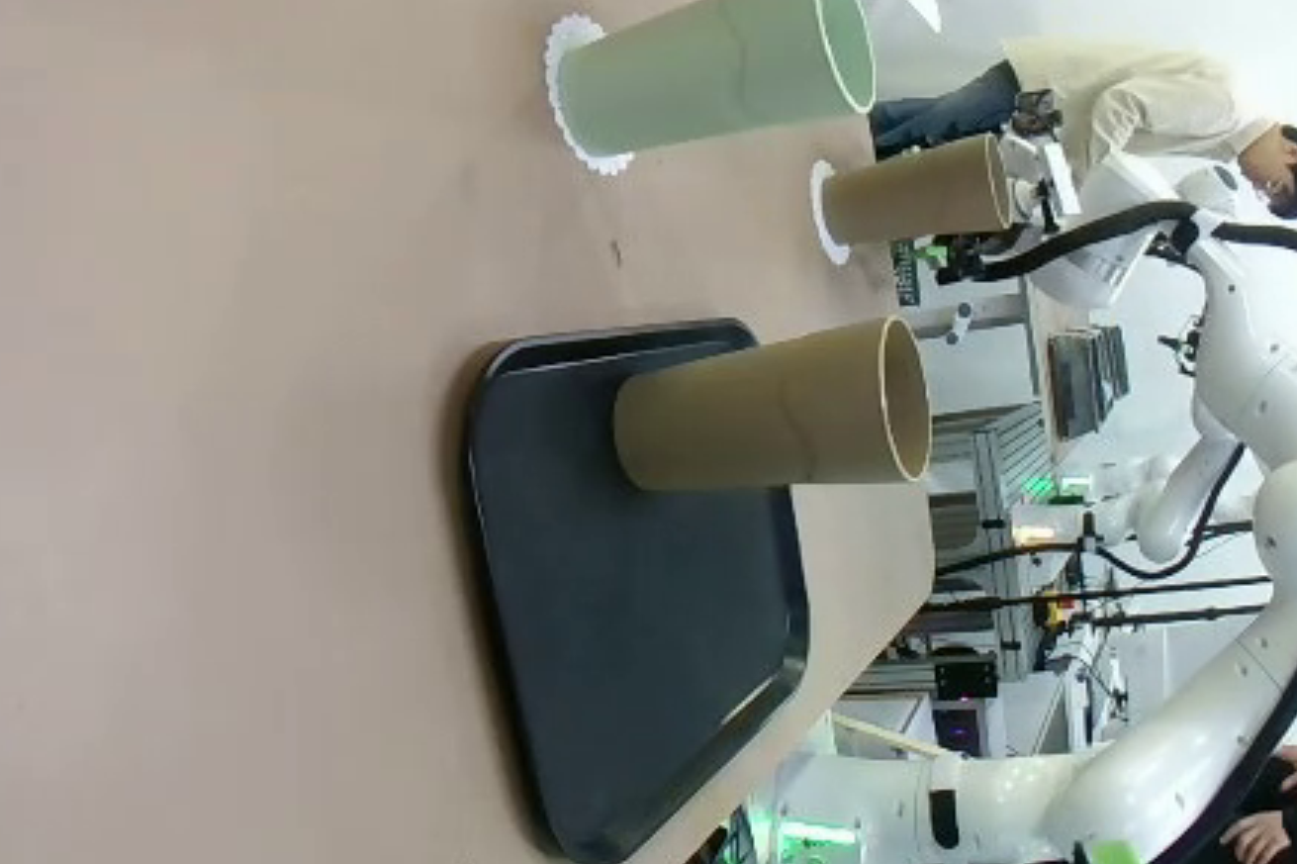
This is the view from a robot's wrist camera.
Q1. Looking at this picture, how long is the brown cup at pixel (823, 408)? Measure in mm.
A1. 169

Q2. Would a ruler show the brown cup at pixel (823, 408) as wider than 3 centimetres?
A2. yep

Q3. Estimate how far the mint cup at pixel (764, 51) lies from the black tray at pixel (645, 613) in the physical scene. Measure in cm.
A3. 30.7

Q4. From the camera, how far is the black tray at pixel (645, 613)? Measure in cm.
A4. 59.4

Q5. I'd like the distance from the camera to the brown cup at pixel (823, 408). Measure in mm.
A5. 520

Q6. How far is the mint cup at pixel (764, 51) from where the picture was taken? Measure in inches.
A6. 19.7

